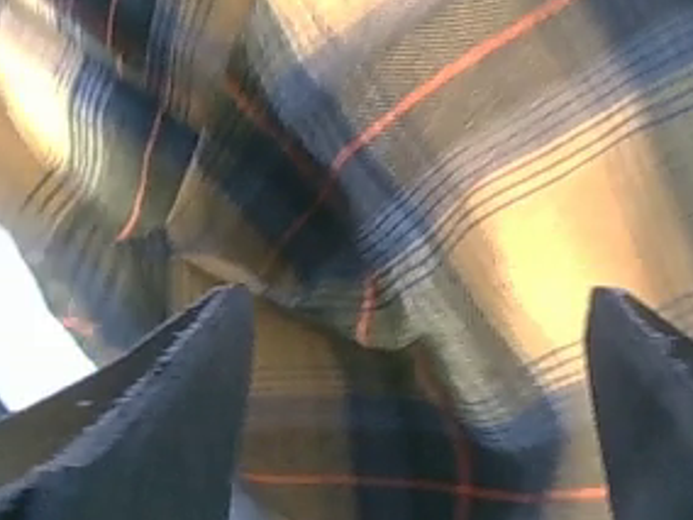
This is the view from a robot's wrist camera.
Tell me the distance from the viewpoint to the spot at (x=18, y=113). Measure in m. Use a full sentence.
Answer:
The spot at (x=18, y=113) has a depth from the camera of 0.365 metres.
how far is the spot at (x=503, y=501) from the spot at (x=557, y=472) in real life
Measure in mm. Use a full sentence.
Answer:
The vector from the spot at (x=557, y=472) to the spot at (x=503, y=501) has a length of 20 millimetres.
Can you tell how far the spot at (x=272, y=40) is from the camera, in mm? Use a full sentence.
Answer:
Measured from the camera, the spot at (x=272, y=40) is 215 millimetres away.
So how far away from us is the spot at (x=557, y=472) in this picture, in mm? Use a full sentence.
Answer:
Measured from the camera, the spot at (x=557, y=472) is 221 millimetres away.
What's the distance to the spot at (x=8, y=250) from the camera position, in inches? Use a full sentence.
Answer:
From the viewpoint of this photo, the spot at (x=8, y=250) is 15.8 inches away.
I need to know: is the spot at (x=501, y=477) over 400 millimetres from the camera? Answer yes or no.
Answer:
no
